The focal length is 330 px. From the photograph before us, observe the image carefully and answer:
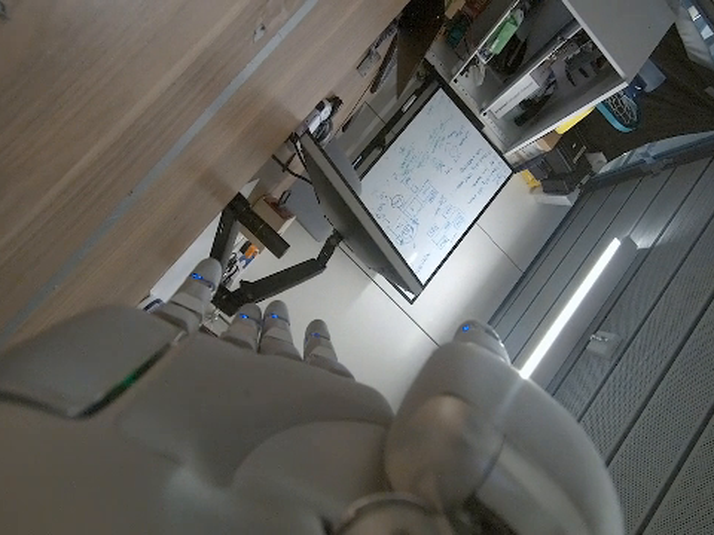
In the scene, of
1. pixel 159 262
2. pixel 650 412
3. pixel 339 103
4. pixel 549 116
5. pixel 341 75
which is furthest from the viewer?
pixel 549 116

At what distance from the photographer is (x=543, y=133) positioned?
79.05 inches

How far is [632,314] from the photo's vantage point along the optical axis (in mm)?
1652

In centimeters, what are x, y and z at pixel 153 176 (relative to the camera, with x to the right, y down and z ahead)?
(-20.2, -8.4, 32.9)

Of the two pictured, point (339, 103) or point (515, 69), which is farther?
point (515, 69)

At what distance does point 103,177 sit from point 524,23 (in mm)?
2384

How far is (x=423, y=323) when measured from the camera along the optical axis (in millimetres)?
2454

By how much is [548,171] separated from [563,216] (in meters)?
0.542

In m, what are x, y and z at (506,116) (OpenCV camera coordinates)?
(1.041, -0.971, 2.327)

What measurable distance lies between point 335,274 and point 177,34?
213.2 cm

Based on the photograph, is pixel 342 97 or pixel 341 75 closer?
pixel 341 75

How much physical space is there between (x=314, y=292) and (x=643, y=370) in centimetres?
180.9

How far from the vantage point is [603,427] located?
1.405m

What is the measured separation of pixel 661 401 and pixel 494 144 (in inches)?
62.74

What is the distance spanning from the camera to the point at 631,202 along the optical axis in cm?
221.1

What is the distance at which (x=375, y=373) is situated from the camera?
2393 millimetres

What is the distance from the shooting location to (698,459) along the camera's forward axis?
1.098 m

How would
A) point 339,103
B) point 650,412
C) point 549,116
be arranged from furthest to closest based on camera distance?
point 549,116 > point 650,412 > point 339,103

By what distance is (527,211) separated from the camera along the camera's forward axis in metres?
2.613

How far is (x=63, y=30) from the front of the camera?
0.171 m

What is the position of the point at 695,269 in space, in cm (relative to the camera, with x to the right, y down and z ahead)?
(158.4, 1.1, 155.4)

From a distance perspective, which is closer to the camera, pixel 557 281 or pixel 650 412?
pixel 650 412

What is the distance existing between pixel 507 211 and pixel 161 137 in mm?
2673
